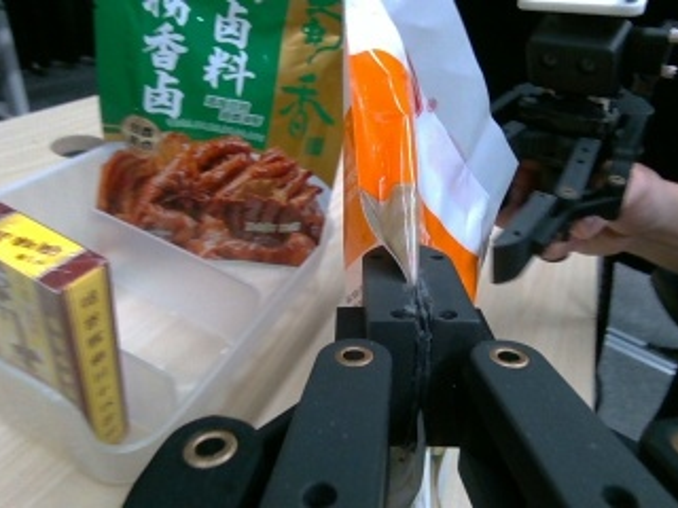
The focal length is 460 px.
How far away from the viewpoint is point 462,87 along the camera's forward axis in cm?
14.5

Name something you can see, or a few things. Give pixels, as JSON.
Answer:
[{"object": "clear divided tray", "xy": [221, 307]}]

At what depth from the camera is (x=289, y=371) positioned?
308 mm

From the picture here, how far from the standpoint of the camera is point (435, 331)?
80 mm

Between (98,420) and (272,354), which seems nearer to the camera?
(98,420)

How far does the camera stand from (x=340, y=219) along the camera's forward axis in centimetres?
46.0

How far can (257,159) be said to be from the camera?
32.0 centimetres

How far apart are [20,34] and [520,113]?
2.234 m

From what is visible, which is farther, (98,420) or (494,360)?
(98,420)

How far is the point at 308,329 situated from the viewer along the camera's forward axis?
0.339 metres

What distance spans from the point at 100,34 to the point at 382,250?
242 millimetres

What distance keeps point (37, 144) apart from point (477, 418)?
516mm

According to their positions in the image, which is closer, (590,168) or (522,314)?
(590,168)

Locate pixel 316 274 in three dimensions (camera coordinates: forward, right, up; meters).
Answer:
(0.387, -0.018, -0.017)

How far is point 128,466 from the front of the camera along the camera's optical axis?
21.5 cm

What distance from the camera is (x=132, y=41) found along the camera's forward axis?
264 mm

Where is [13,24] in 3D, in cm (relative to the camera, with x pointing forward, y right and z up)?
(181.6, -124.3, 88.1)

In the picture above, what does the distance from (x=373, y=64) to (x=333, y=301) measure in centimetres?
27.0
